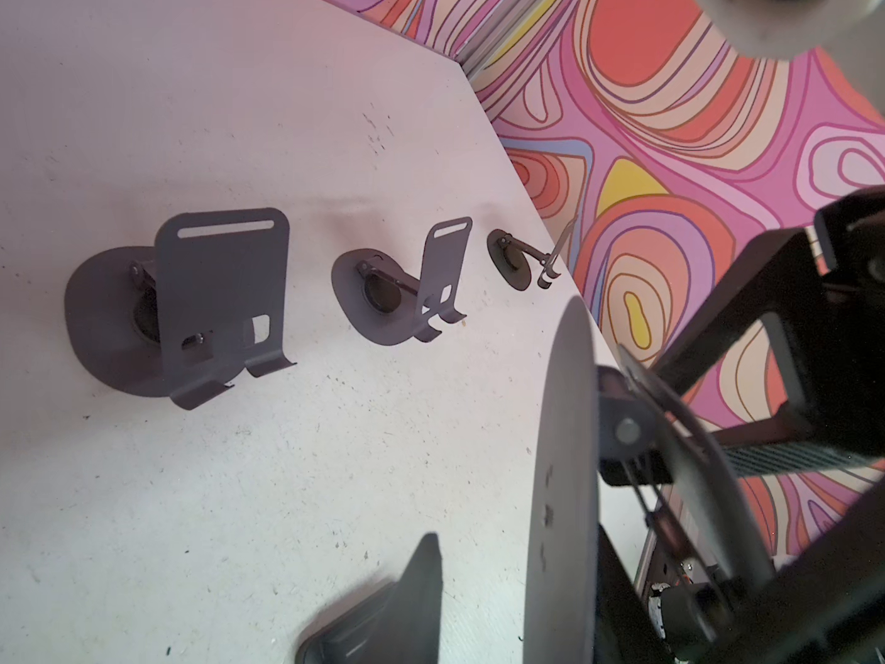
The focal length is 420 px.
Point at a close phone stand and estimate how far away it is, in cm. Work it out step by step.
Pixel: (173, 307)
Opposite edges: (173, 217), (186, 409)
Span in pixels = √((186 − 173)² + (409 − 217)²) = 192 px
Physical span ≈ 8.3 cm
Depth = focal length × physical span / span in pixels = 420 × 8.3 / 192 = 18.2 cm
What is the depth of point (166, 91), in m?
0.29
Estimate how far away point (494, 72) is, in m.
0.75
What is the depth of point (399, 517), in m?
0.28
